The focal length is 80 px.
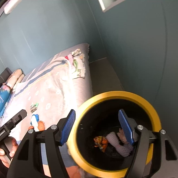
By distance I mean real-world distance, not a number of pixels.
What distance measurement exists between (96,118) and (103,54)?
1.588 m

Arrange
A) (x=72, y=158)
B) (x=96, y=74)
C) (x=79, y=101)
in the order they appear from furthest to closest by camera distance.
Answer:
(x=96, y=74)
(x=79, y=101)
(x=72, y=158)

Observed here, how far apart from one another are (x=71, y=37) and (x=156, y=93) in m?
1.608

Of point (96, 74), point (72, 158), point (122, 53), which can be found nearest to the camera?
point (72, 158)

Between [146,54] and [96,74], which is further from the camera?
[96,74]

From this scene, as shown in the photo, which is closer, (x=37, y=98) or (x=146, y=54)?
(x=146, y=54)

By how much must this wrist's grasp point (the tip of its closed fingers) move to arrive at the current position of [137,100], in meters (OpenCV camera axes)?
(0.135, 0.000, 0.101)

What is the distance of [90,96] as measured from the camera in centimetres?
56.3

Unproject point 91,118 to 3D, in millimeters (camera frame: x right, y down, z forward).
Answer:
(6, 109, 298)

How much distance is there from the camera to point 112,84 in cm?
108.2

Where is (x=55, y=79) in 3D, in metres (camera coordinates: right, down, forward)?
(-0.263, -0.070, 0.622)

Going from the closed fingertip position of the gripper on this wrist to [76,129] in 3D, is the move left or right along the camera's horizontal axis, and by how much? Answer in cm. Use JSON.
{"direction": "left", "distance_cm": 5.5}

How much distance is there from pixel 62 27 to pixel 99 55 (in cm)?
97.8

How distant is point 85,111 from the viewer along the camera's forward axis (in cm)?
28.2

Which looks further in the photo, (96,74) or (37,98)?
(96,74)

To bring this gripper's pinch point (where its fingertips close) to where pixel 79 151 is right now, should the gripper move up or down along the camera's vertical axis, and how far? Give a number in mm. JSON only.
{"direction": "down", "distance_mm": 145}

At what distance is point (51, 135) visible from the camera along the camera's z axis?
0.217ft

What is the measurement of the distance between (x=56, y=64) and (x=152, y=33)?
2.831 feet

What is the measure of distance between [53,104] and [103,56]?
1511mm

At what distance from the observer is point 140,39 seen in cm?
25.3

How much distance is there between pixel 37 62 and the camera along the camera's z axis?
5.378 ft

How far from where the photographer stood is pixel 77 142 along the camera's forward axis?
0.222 meters

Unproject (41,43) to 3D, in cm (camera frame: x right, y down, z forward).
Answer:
(-102.3, -94.0, 135.9)

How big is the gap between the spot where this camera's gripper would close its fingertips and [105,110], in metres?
0.188

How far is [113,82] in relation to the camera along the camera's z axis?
1.094 m

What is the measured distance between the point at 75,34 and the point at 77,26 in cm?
17.3

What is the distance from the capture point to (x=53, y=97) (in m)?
0.514
